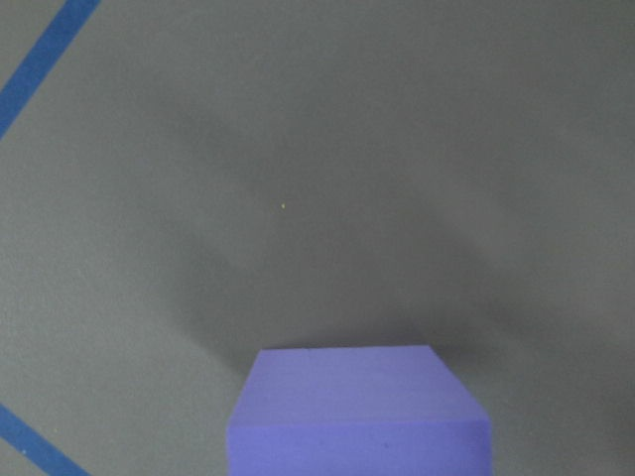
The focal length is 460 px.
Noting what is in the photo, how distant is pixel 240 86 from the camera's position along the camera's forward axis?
0.544 ft

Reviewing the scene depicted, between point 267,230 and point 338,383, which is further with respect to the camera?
point 267,230

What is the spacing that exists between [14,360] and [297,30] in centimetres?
16.1

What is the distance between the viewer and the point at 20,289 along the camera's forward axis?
0.559 ft

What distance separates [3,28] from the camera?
6.54 inches

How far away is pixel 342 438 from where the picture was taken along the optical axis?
100 millimetres

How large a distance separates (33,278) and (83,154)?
50 mm

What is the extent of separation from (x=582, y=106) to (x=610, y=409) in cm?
11.1

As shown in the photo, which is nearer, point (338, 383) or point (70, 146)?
point (338, 383)

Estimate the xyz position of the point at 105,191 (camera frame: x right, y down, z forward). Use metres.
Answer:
(-0.077, -0.018, 0.168)

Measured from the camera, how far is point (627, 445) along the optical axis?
0.552 ft

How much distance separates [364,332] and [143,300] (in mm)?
82

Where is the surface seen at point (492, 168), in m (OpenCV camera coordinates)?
(0.063, -0.026, 0.166)

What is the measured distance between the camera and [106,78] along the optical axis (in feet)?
0.55

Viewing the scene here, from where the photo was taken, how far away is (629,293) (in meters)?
0.17

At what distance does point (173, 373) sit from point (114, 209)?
64mm

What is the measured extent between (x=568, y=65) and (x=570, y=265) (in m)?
0.07

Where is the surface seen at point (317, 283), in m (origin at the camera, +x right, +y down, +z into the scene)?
(0.000, 0.016, 0.168)

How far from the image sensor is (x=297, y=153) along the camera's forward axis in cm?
16.7

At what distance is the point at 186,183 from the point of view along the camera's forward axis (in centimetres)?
16.8

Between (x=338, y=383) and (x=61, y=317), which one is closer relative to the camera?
(x=338, y=383)
